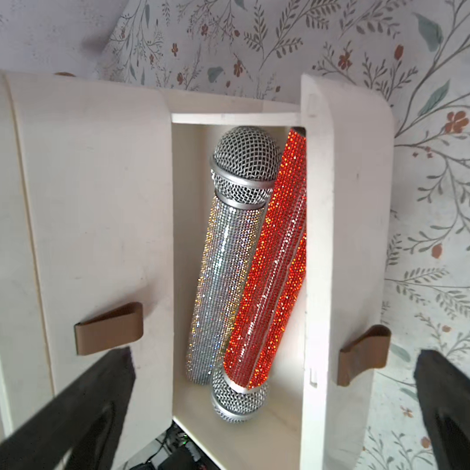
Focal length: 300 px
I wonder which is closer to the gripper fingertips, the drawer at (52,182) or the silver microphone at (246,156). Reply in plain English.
I'd say the silver microphone.

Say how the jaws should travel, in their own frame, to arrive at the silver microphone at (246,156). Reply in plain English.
Move the gripper 0.8 inches left, 1.0 inches up and 4.8 inches forward.

